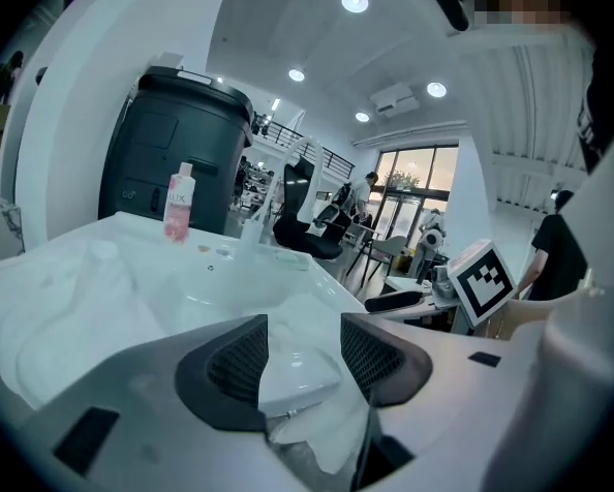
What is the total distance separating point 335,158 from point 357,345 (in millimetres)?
7147

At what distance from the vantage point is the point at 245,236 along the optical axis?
0.432 m

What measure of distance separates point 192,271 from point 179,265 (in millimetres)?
39

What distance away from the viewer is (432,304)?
0.499 ft

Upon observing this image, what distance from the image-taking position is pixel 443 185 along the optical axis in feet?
12.010

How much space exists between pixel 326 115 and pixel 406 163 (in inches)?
140.33

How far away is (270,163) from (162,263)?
592.7 cm

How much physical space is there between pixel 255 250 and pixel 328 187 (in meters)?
6.491

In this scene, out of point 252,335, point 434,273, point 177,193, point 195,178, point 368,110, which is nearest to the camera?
point 252,335

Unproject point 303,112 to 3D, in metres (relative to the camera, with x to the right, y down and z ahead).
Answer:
(-0.117, -4.933, 4.634)

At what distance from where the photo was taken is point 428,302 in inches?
6.27

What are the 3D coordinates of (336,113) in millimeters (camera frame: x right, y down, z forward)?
(1157, -5096, 4801)

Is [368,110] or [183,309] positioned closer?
[183,309]

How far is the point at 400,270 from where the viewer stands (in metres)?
3.991

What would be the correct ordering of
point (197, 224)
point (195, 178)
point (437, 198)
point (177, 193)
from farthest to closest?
point (437, 198)
point (197, 224)
point (195, 178)
point (177, 193)

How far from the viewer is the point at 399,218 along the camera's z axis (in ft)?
16.320

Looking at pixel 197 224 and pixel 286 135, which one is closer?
pixel 197 224

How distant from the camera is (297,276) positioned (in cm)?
49.4

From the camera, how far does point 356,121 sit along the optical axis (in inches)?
199.98

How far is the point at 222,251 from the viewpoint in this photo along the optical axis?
429 millimetres

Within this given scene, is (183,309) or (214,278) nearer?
(183,309)

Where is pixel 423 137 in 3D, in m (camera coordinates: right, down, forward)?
(3.829, -3.485, 3.745)

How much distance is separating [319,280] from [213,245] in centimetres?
34.4
